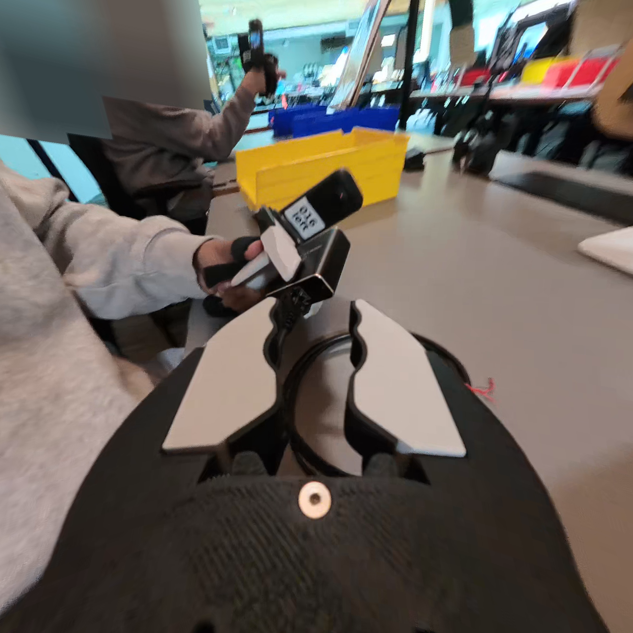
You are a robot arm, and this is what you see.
Of the point at (358,233) and the point at (337,259), the shallower in depth is the point at (337,259).
The point at (518,30) lies at a distance from the point at (268,444) of about 250 centimetres.
The z-distance from the camera to the point at (268,444) is 7 centimetres.
Between the point at (447,183) and the point at (524,51), the more distant from the lens is the point at (524,51).
From the viewpoint of this photo, the point at (518,30) is 152 centimetres away.
The point at (524,51) and the point at (447,183) are 271 centimetres apart.
Taking depth into account, the point at (358,233) and the point at (622,186) are 46 centimetres apart.
The point at (622,186) lies at roughly 46 centimetres from the camera.
